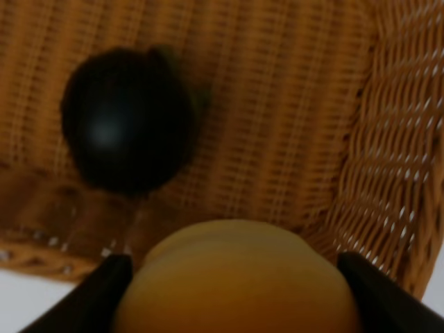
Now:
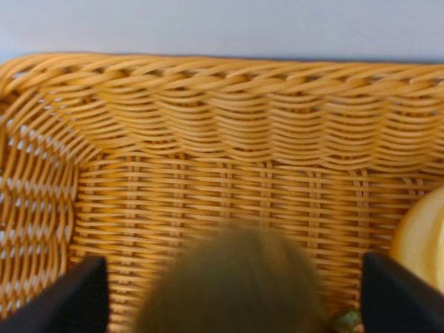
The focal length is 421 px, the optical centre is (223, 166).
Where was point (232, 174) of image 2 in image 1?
out of view
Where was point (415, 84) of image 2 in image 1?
out of view
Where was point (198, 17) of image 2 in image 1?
out of view
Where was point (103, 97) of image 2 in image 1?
out of view
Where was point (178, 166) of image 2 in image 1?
out of view
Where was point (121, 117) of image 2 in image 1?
out of view
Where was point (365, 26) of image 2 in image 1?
out of view
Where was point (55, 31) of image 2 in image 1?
out of view
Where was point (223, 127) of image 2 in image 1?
out of view
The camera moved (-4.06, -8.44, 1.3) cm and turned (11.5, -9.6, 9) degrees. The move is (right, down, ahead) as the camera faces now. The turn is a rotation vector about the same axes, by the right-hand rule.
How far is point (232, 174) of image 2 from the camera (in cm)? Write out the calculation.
Same point in image 1: out of view, so can't triangulate
Depth ≈ 29.4 cm
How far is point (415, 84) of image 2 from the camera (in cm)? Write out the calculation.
Same point in image 1: out of view, so can't triangulate
Depth ≈ 20.9 cm
